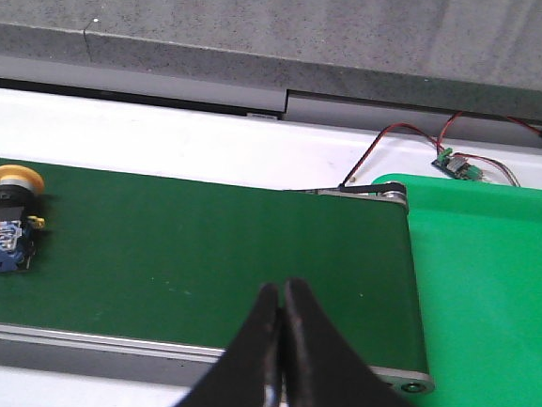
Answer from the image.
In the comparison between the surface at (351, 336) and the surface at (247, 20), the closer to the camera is the surface at (351, 336).
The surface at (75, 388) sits three hundred fifty-two millimetres from the camera.
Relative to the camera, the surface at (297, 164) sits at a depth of five hundred seventeen millimetres.
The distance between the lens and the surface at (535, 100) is four hundred eighty-five millimetres.
